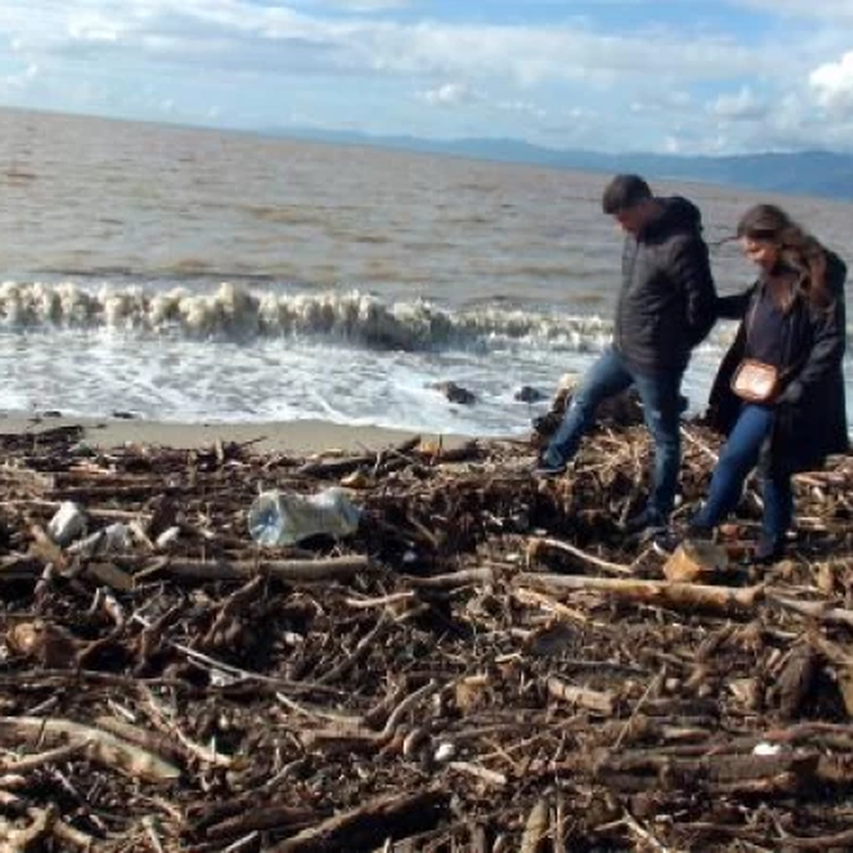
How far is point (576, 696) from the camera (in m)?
4.06
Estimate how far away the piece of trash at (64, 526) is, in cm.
519.5
